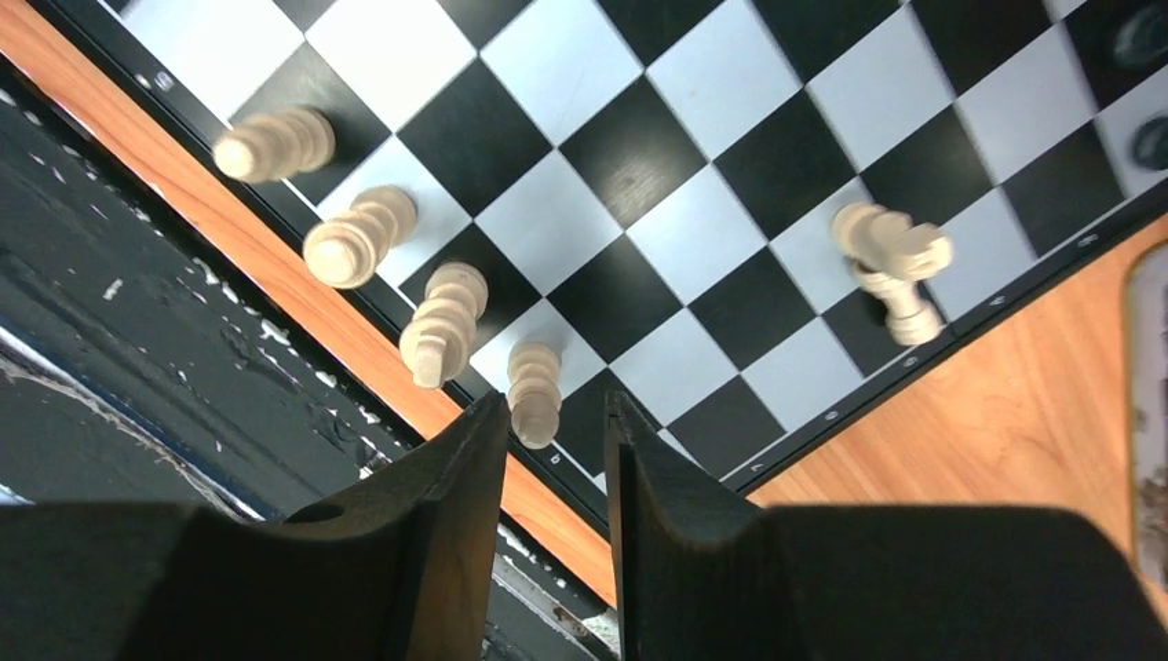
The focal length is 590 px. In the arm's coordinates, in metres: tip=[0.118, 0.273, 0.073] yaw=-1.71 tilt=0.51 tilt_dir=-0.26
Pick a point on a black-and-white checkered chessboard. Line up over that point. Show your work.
Black-and-white checkered chessboard: at (630, 145)
Spot straight below the gripper: (551, 348)
Offset right in the picture ≈ 0.023 m
Offset up in the picture ≈ 0.060 m
Picture right, in the arm's axes = (cos(yaw), sin(yaw)) = (cos(-1.71), sin(-1.71)) = (-0.139, -0.990)
Picture up, in the arm's axes = (-sin(yaw), cos(yaw)) = (0.990, -0.139)
Move = offset right × picture right + offset up × picture up = 0.023 × (-0.139, -0.990) + 0.060 × (0.990, -0.139) = (0.056, -0.031) m
Goal = tip + move = (0.118, 0.273) + (0.056, -0.031) = (0.174, 0.242) m
Length of the move = √(0.056² + (-0.031)²) = 0.064 m
Lined up already (within 0.02 m)? 0.064 ≥ 0.02, so no
